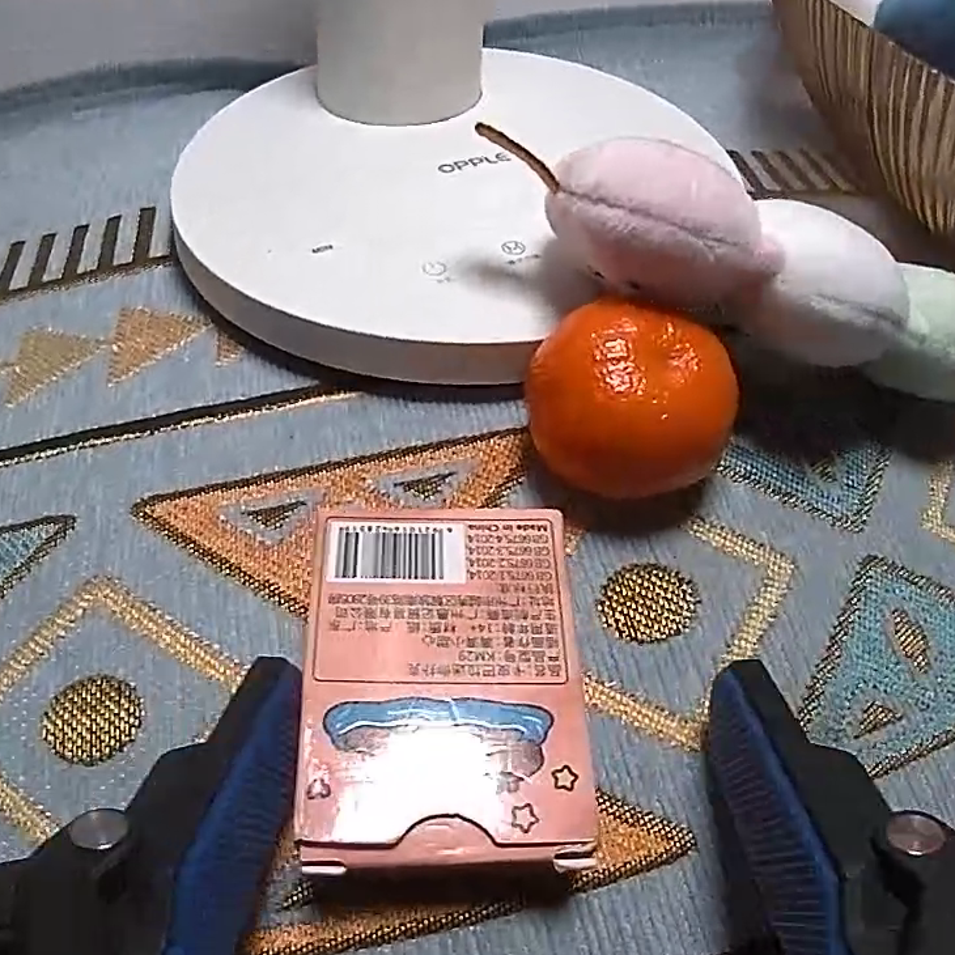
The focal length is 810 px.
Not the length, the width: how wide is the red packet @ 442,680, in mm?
39 millimeters

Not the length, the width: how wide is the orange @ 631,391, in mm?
38 millimeters

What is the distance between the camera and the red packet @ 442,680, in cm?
10.8 centimeters

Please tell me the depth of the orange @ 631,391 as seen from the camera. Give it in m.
0.136 meters

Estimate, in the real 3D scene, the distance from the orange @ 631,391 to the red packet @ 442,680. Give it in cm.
5.9 centimeters

